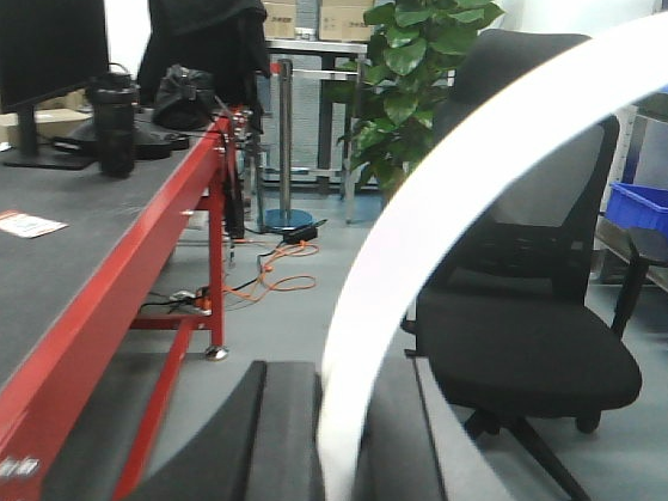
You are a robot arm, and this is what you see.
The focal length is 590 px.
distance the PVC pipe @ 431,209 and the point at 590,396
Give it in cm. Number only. 149.7
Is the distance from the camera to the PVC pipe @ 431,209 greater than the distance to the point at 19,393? No.
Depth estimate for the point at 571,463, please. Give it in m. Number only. 1.851
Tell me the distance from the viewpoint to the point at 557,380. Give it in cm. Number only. 142.9
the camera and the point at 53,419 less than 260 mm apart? No.
